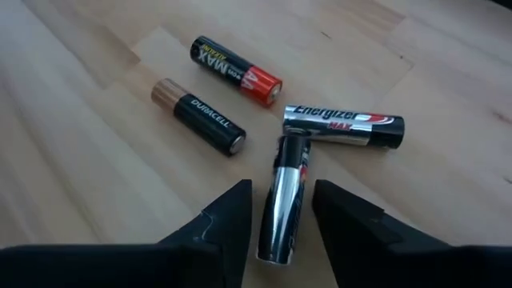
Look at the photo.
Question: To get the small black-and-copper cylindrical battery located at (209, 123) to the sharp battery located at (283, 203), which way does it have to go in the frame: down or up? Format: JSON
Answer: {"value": "down"}

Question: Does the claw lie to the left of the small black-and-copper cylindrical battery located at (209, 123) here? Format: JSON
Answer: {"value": false}

